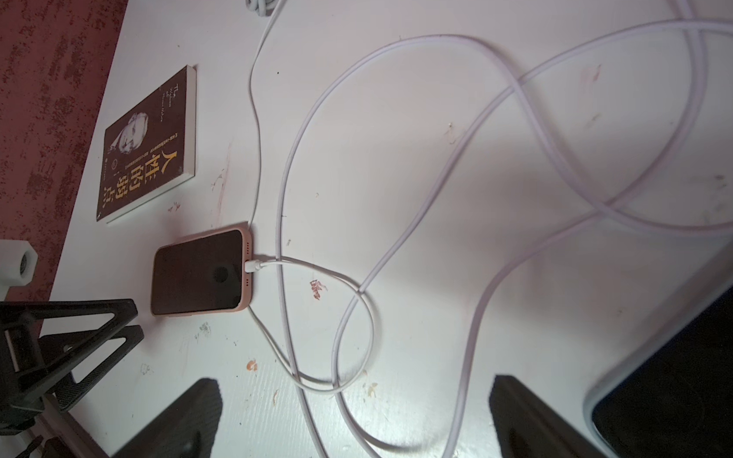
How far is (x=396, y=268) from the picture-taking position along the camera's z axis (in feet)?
0.709

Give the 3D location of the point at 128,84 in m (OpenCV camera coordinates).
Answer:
(-0.406, -0.229, 0.475)

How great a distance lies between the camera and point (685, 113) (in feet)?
0.532

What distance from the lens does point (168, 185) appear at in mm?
351

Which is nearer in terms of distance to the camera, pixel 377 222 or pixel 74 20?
pixel 377 222

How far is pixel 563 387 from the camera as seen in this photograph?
163 millimetres

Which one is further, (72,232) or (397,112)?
(72,232)

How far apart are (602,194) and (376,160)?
0.146 meters

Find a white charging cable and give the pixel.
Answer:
[329, 273]

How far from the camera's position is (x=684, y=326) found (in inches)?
5.64

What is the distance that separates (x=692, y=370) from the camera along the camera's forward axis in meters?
0.138

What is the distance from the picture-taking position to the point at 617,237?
16.5cm

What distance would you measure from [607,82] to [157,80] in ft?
1.771

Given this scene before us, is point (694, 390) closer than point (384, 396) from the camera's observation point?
Yes

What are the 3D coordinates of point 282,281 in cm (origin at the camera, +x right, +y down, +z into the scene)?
(-7.7, 4.4, 26.0)

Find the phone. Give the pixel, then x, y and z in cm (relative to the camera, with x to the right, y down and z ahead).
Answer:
(201, 274), at (-17.1, 4.4, 29.4)

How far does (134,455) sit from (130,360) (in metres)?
0.382

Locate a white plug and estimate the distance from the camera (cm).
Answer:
(254, 264), 26.5 cm

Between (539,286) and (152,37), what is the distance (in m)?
0.631

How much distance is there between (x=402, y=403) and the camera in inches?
7.77
